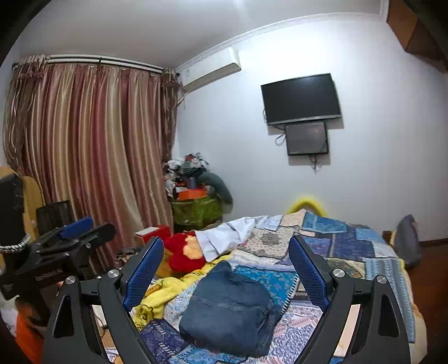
[request] Next: pixel [249, 303] or the red plush toy at pixel [184, 251], which is closer to the camera?
[reply] pixel [249, 303]
[request] Quick one: pixel [92, 218] nearer the lens than pixel [248, 218]? (yes/no)
[reply] no
[request] For this image, is pixel [180, 230] less than 1 meter away from the camera? (yes/no)
[reply] no
[request] what is distance of pixel [92, 270] to the camera
[reply] ~1.24 meters
[request] Distance, pixel [105, 98] to the red plush toy at pixel [184, 251]?
[reply] ~1.81 meters
[request] Please compute the straight-line distance between pixel [99, 93] and pixel [180, 230].
[reply] ~1.90 meters
[request] What distance is pixel [99, 93] from the camera at?
[reply] ~1.28 meters
